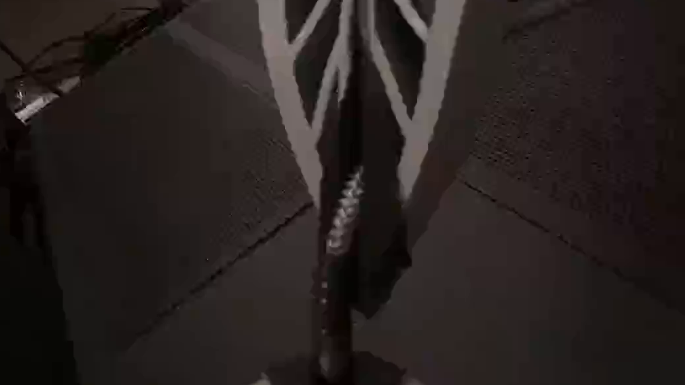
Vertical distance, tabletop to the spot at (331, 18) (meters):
0.119
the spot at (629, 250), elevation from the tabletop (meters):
0.000
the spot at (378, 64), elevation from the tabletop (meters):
0.112
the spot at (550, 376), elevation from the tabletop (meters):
0.000
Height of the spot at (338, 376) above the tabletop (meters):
0.075
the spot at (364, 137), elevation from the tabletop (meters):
0.104
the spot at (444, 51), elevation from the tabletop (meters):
0.112
